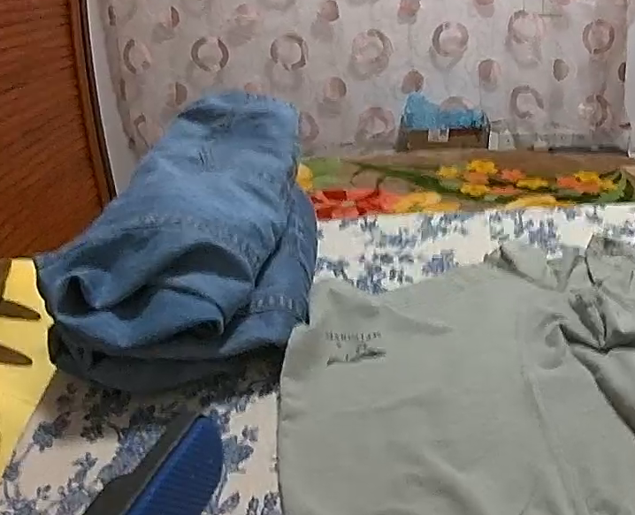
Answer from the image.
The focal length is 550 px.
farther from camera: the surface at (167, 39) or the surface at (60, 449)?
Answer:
the surface at (167, 39)
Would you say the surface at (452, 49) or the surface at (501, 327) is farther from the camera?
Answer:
the surface at (452, 49)
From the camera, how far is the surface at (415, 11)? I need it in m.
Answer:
approx. 1.98m
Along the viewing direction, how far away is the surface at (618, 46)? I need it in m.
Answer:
approx. 1.89m
